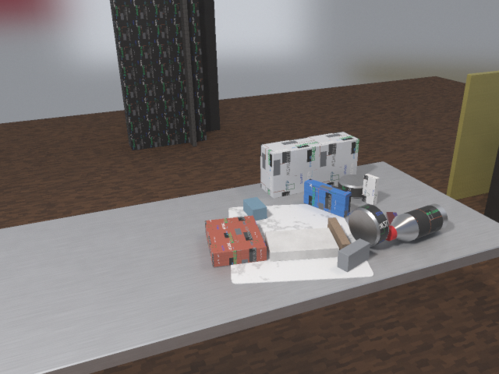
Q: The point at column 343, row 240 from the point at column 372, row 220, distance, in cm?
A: 6.9
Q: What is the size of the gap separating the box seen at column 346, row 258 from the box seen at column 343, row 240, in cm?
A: 0.6
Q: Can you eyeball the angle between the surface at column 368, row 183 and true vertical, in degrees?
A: 0
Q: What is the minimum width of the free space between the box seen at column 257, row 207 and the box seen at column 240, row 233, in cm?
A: 3.0
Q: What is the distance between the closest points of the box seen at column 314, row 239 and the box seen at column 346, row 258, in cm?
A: 2.0
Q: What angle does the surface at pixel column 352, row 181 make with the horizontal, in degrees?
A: 1
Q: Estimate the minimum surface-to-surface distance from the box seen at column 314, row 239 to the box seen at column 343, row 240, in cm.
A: 0.5
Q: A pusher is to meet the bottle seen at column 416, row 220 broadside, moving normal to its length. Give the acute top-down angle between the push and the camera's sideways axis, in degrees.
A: 61
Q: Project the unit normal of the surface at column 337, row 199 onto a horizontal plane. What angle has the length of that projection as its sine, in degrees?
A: 90
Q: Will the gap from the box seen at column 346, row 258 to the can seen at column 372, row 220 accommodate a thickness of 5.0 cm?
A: nope
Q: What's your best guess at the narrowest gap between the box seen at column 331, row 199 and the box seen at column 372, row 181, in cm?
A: 8.2
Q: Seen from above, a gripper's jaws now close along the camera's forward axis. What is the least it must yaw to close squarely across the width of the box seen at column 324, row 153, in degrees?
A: 24
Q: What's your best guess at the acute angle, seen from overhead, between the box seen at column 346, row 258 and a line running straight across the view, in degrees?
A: 41
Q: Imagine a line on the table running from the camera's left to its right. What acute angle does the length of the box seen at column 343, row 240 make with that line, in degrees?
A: 84
